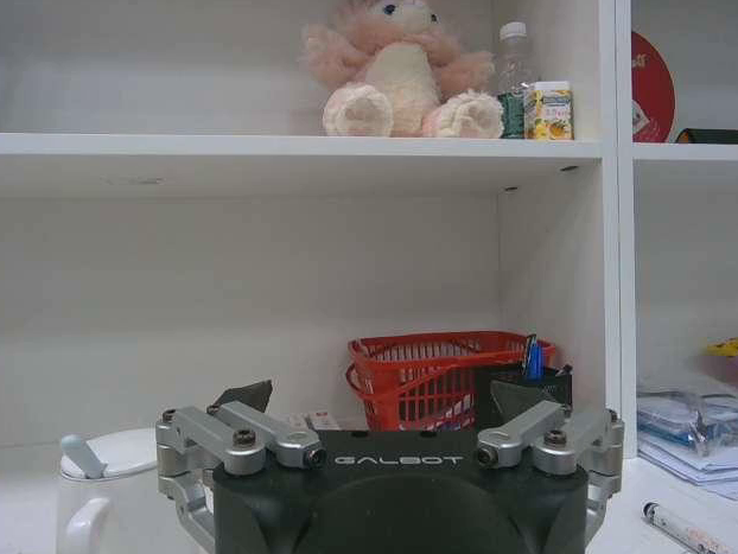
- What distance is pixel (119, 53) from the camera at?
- 62.0 cm
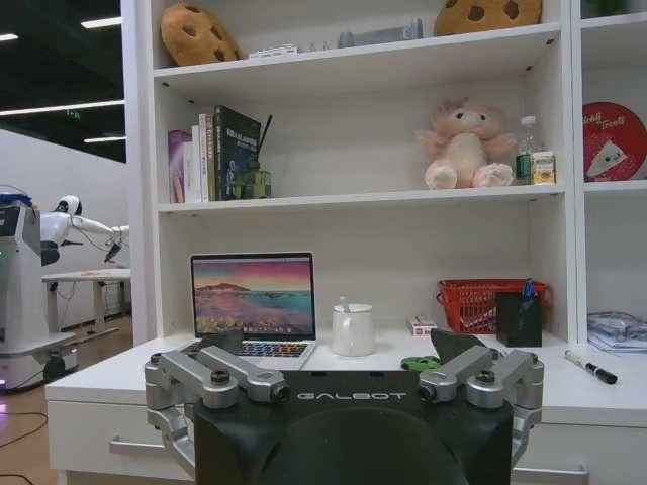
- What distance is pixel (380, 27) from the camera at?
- 114.1 cm
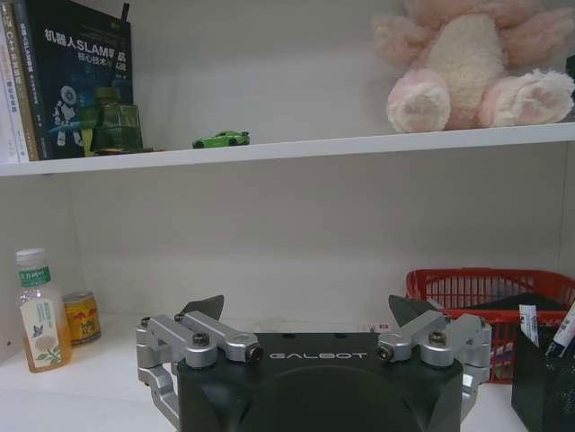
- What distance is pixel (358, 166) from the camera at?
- 63.6 cm
